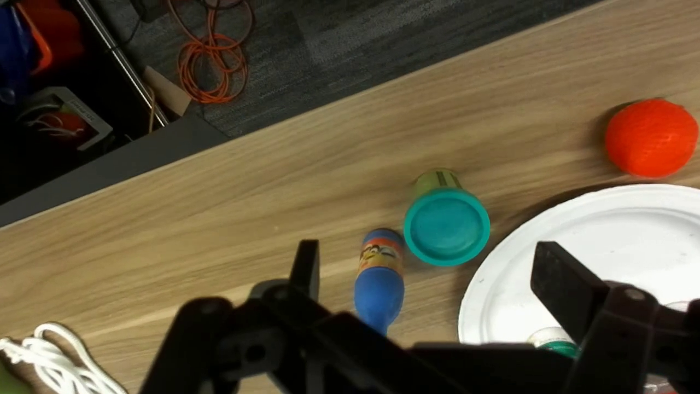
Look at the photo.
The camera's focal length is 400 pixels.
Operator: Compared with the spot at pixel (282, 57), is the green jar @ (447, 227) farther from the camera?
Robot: no
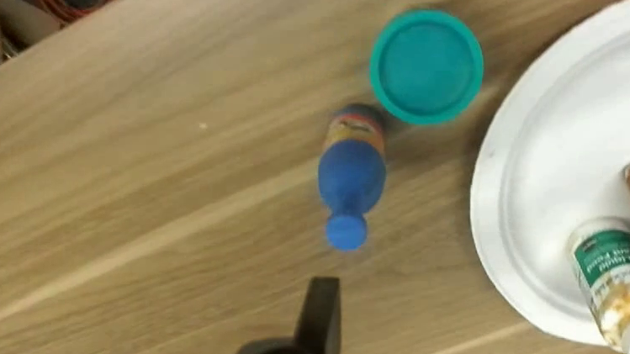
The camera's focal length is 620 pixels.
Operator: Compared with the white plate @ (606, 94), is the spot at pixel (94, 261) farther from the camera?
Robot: yes
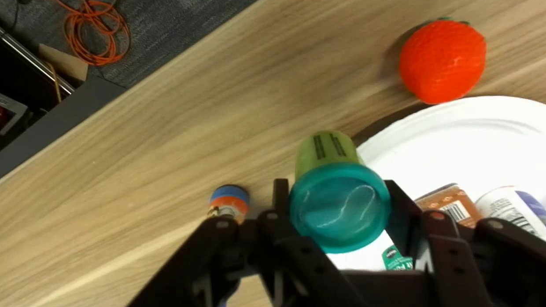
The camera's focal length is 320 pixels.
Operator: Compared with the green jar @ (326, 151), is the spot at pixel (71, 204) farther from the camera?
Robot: yes
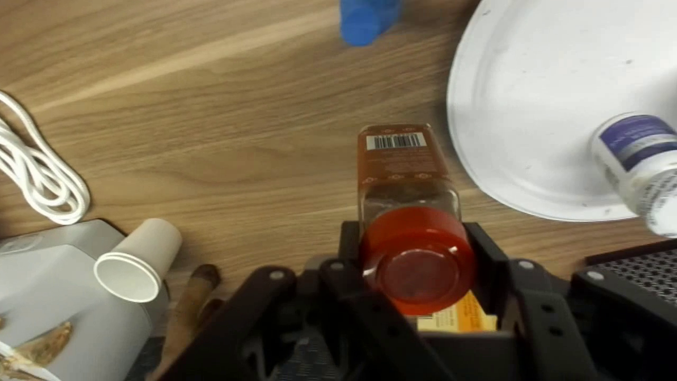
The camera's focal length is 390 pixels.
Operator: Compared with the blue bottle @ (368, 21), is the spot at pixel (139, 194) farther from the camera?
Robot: yes
